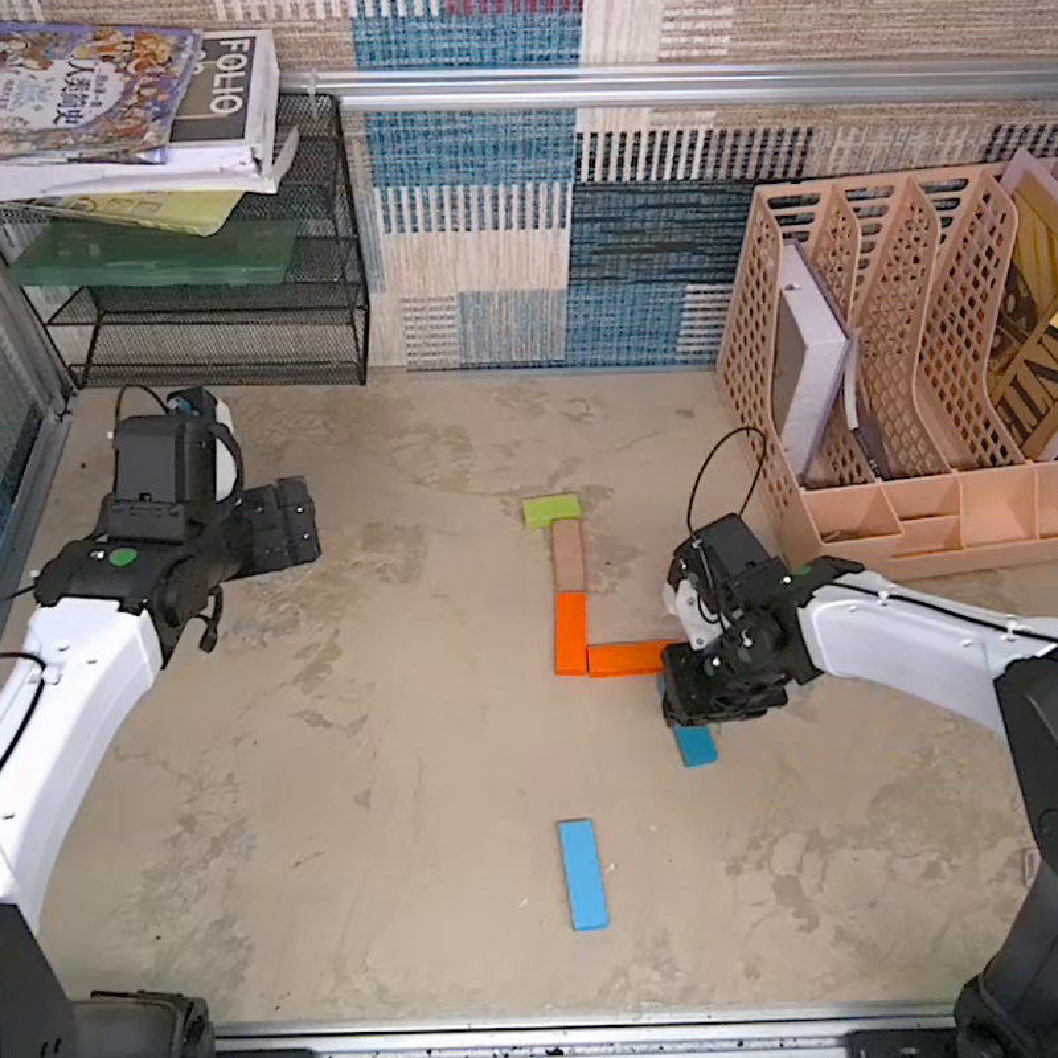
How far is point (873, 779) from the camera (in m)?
0.909
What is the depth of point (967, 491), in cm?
101.0
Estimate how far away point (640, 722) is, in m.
0.939
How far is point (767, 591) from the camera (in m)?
0.716
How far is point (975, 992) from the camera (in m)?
0.667
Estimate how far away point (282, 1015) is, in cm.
79.4
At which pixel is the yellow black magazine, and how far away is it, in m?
(1045, 355), 0.995 m
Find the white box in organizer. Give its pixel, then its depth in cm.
(810, 343), 96.0 cm
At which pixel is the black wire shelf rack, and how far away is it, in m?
(114, 337), 1.210 m
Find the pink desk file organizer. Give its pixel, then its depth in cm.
(874, 418), 115.0 cm
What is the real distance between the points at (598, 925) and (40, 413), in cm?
89.7
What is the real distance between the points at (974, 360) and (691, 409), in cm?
31.0
